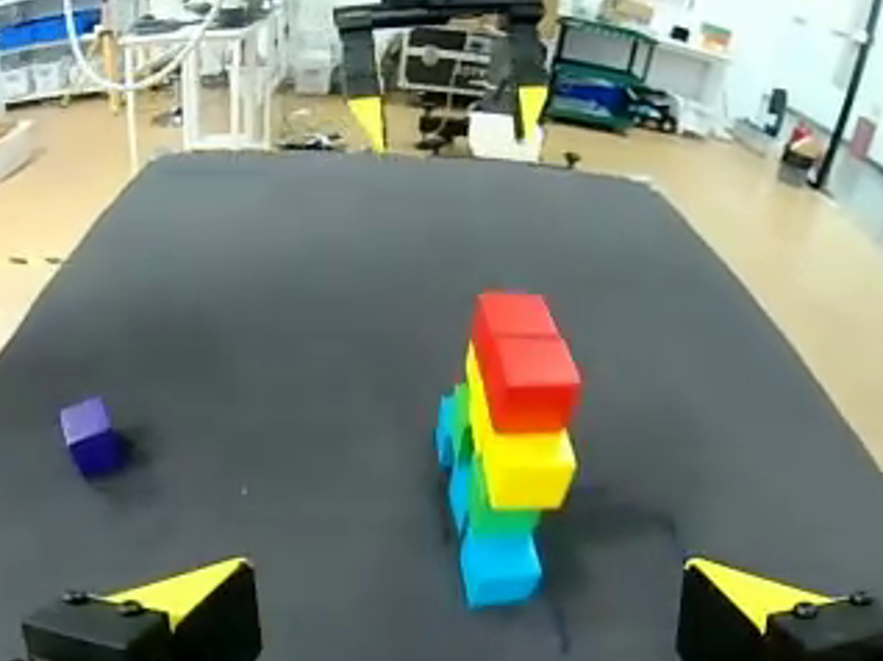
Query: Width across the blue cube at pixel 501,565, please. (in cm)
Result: ~3.6 centimetres
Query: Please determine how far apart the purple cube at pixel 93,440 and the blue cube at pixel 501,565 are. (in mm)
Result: ~227 millimetres
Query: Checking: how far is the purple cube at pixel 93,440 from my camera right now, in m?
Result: ~0.265 metres
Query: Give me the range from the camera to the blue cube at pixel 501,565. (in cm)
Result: ~25.6 centimetres
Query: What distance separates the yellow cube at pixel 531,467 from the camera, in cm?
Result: ~23.1 centimetres
